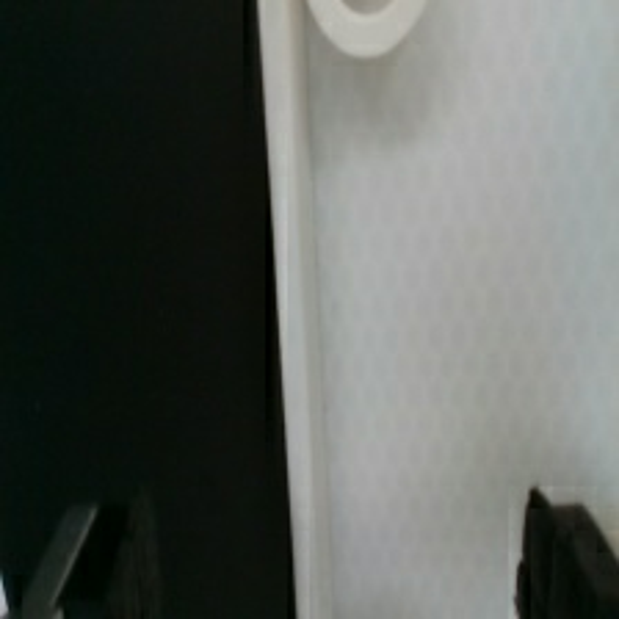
The camera is separated from the surface at [567, 418] by 13 cm.
The surface at [371, 324] has a depth from the camera of 14 cm.
The distance from the camera to the surface at [283, 272] is 11 cm.
